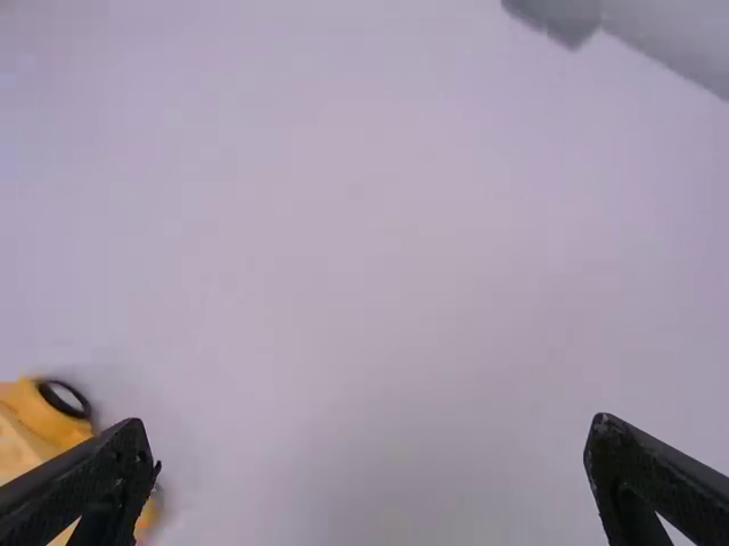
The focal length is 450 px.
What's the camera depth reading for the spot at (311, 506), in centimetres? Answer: 20.8 centimeters.
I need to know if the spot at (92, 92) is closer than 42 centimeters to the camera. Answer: Yes.
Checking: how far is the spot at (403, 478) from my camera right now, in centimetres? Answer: 21.2 centimeters.
